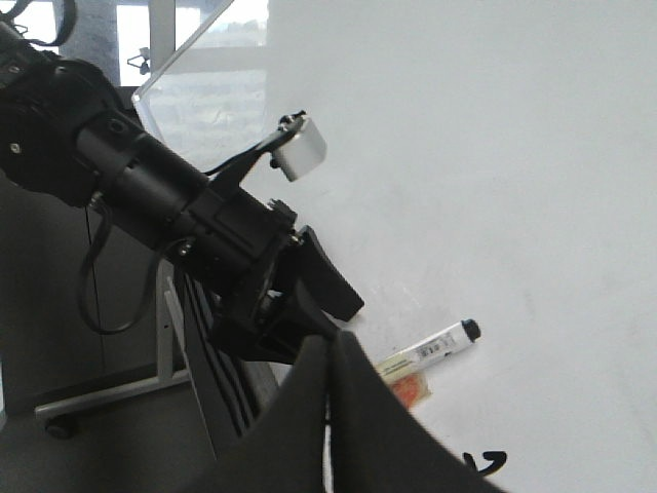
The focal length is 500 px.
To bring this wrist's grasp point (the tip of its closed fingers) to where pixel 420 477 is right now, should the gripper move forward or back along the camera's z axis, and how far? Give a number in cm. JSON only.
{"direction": "back", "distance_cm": 5.5}

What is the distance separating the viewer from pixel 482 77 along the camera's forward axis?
42.6 cm

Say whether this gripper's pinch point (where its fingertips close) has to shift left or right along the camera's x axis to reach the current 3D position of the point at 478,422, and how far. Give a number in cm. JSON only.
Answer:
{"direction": "right", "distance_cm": 8.9}

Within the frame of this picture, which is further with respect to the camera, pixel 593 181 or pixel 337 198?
pixel 337 198

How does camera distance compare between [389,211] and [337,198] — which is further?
[337,198]

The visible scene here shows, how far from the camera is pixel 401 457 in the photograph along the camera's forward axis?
0.067 meters

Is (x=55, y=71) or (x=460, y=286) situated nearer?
(x=55, y=71)

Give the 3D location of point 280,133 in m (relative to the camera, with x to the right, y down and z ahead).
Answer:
(-0.029, -0.058, 0.284)

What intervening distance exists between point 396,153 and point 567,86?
0.141m

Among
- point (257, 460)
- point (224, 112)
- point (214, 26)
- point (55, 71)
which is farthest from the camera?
point (214, 26)

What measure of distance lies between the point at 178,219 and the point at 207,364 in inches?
18.27

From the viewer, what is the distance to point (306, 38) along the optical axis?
0.599 m

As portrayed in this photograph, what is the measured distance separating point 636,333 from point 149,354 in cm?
116.6

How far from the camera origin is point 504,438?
299 millimetres

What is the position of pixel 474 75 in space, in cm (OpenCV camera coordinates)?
(12.2, -13.7, 43.2)

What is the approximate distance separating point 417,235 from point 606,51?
0.191 metres

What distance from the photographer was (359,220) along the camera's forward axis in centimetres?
43.4

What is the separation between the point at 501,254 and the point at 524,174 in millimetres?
64

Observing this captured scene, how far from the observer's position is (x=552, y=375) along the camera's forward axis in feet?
0.984

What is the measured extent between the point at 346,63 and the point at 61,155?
34.2cm

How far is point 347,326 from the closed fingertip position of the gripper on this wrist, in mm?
278

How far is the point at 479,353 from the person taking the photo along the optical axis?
328mm

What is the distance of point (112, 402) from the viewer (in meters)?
1.297

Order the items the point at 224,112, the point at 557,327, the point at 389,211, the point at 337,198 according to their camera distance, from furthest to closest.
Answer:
the point at 224,112, the point at 337,198, the point at 389,211, the point at 557,327

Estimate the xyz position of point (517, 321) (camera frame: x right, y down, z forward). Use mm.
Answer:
(119, 55, 324)

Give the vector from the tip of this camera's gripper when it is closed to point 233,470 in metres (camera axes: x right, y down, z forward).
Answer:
(-0.013, -0.002, -0.053)

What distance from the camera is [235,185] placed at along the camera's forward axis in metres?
0.302
